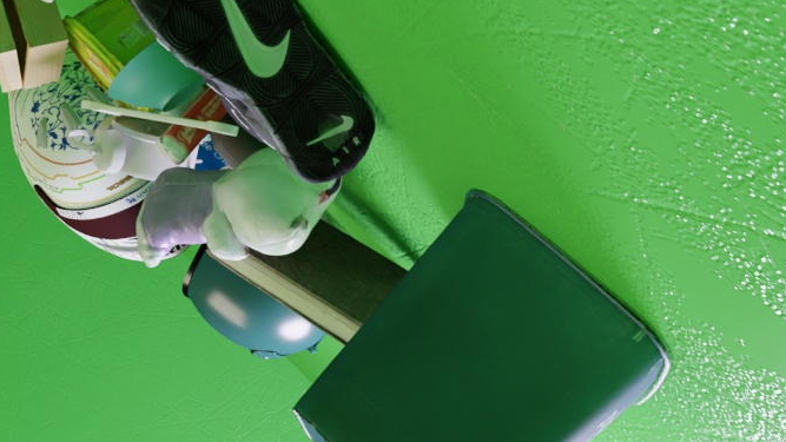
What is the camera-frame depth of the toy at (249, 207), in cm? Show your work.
Edges: (140, 211), (337, 192)
True size across the line of sight ≈ 19.9 cm
Apparent size = √((337 - 140)² + (211 - 192)²) = 198 px
Focal length ≈ 1080 px
Distance from the camera = focal length · true size / apparent size = 1080 · 19.9 / 198 = 108.5 cm
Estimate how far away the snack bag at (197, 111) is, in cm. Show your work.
Edges: (208, 86), (187, 166)
True size across the line of sight ≈ 8.7 cm
Apparent size = √((208 - 187)² + (166 - 86)²) = 83 px
Distance from the camera = focal length · true size / apparent size = 1080 · 8.7 / 83 = 113.2 cm
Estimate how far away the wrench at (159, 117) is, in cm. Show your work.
Edges: (79, 104), (238, 132)
True size across the line of sight ≈ 16.4 cm
Apparent size = √((238 - 79)² + (132 - 104)²) = 161 px
Distance from the camera = focal length · true size / apparent size = 1080 · 16.4 / 161 = 110.0 cm
